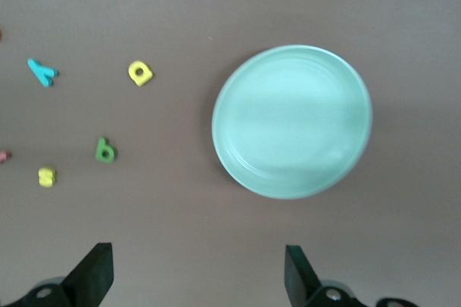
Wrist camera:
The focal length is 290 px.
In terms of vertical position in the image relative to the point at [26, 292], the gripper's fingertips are further up.
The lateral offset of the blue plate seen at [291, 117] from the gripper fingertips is 4.2 inches right.
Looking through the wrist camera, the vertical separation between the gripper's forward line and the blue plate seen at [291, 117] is 2.7 inches up.
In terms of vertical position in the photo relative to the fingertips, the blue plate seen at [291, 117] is further up.
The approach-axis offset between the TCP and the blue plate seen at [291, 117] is 9.0 inches.
